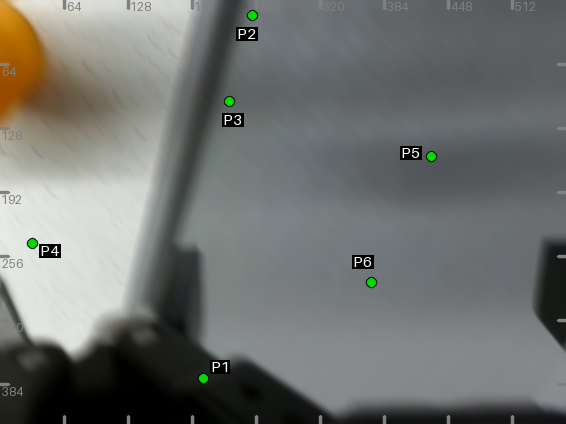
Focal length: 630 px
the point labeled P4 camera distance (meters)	0.409
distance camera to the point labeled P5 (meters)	0.343
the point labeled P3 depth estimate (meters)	0.335
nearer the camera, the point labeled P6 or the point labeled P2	point labeled P2
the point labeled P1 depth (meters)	0.096
